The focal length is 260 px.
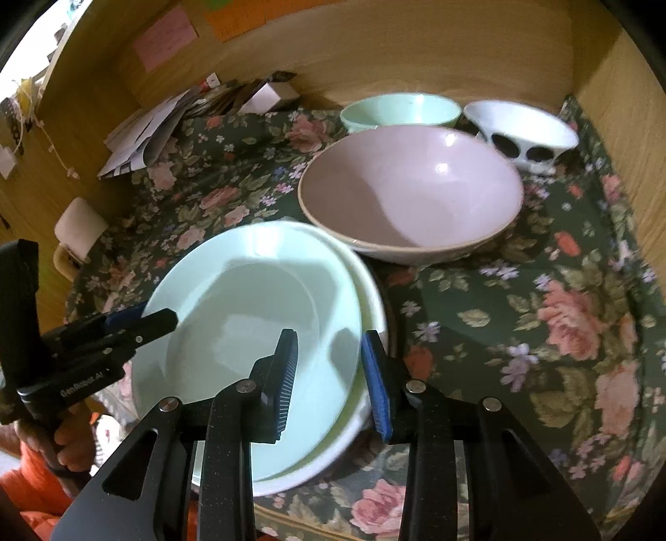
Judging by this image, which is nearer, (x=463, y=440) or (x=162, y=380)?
(x=463, y=440)

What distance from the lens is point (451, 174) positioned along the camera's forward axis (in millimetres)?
189

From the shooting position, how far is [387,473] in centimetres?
10.5

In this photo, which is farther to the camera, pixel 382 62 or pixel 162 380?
pixel 382 62

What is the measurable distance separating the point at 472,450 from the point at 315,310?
0.12 m

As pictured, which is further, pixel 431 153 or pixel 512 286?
pixel 431 153

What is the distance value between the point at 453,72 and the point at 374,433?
407mm

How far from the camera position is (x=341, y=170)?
0.675 feet

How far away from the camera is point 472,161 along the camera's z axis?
0.17 meters

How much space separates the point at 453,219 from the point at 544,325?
4.19 inches

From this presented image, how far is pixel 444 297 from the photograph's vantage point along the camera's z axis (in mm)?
152

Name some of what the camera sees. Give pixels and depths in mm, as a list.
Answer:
- floral-cloth bench (541,312): 122 mm
- mint bowl (400,110): 293 mm
- pink ceramic bowl (410,194): 208 mm
- pale green round plate (250,333): 167 mm
- white black-spotted bowl (523,131): 219 mm
- white plate (371,300): 138 mm

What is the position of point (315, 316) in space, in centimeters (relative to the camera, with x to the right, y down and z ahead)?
(-0.6, 2.4, 15.4)

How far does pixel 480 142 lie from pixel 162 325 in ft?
0.93

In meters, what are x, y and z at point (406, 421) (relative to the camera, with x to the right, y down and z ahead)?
(0.024, 0.043, 0.064)

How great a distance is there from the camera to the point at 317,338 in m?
0.14

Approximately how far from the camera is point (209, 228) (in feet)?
0.94

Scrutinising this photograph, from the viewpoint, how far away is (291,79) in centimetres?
30.6
